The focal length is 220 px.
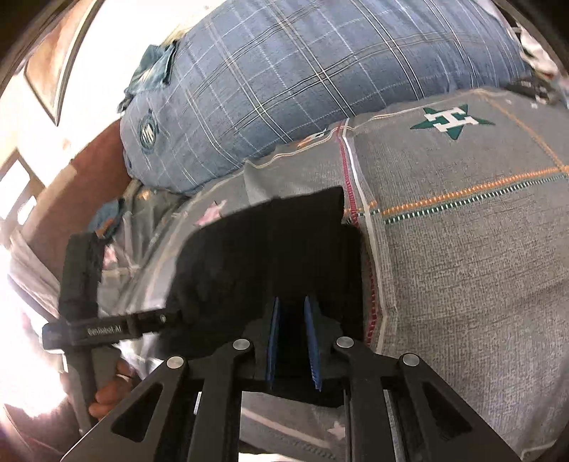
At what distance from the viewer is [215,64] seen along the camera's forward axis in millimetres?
369

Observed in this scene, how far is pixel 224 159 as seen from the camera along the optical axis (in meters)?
0.523

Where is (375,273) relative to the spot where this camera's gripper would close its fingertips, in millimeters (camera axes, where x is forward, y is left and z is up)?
(11, -57, 17)

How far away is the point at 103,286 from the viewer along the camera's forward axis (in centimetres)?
45.6

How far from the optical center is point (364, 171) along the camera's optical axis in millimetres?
204

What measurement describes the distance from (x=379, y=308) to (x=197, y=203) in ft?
1.667

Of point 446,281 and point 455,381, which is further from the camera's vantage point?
point 446,281

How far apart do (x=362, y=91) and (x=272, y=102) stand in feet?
0.623

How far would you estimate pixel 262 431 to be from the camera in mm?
124

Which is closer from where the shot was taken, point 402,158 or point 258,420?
point 258,420

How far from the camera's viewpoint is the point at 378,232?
0.156 metres

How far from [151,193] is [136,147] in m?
0.204

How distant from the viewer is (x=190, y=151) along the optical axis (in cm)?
53.7

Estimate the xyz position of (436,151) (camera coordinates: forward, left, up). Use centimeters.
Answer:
(16.4, -14.2, 9.0)

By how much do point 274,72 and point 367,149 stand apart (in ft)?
0.992

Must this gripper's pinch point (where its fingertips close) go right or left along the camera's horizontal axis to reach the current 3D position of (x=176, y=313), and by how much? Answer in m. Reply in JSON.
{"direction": "left", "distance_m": 0.102}

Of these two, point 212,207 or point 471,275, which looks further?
point 212,207

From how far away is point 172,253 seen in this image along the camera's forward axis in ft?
1.281

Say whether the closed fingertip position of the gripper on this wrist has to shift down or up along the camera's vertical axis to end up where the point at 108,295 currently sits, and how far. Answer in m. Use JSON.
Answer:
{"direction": "down", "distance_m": 0.107}

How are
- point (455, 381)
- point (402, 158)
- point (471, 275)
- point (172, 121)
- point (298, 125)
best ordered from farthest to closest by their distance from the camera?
point (172, 121) > point (298, 125) > point (402, 158) > point (471, 275) > point (455, 381)

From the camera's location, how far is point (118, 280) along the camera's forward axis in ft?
1.549

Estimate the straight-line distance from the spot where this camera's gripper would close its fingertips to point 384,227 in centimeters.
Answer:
9.0

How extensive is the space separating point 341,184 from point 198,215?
1.061 ft

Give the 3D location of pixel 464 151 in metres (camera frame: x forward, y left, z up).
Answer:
(0.143, -0.165, 0.088)

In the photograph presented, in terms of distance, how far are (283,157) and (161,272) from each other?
0.317m

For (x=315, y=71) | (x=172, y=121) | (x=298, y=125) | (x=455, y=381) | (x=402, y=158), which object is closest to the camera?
(x=455, y=381)

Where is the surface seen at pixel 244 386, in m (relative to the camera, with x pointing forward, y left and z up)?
(0.066, 0.016, -0.051)
